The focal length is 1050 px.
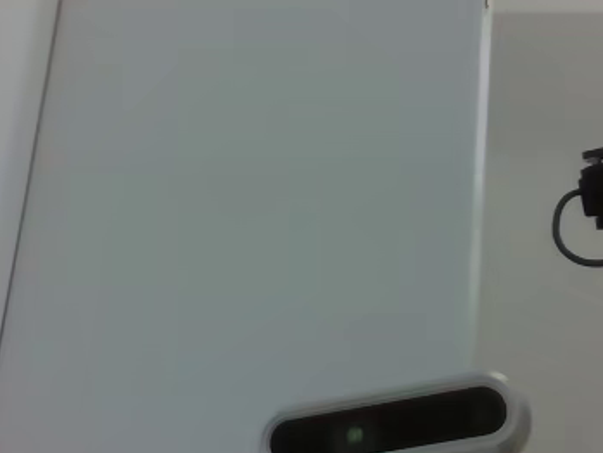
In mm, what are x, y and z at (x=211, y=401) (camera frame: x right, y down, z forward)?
(-69, 135, 804)

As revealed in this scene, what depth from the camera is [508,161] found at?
6.678ft

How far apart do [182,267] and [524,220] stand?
1.26 m

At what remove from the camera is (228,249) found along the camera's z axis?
33.16 inches

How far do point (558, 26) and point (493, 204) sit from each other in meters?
0.40

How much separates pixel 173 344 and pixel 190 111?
0.656 ft

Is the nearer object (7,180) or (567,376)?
(7,180)

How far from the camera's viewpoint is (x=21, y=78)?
2.839ft

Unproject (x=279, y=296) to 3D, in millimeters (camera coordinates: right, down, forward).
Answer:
(-18, 55, 826)

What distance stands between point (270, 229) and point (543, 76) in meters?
1.38

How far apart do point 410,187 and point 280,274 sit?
125mm

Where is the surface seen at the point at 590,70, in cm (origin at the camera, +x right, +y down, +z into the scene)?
(56.3, -30.5, 209.4)

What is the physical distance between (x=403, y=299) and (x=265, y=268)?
0.11m

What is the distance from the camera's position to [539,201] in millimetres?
2001

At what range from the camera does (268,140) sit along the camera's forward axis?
0.87 meters

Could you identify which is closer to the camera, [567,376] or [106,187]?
[106,187]

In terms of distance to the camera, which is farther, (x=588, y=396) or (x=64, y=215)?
(x=588, y=396)

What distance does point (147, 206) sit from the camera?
860 mm

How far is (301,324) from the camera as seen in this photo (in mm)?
817

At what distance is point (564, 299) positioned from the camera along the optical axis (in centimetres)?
191.7

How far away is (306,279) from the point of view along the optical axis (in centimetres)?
82.8
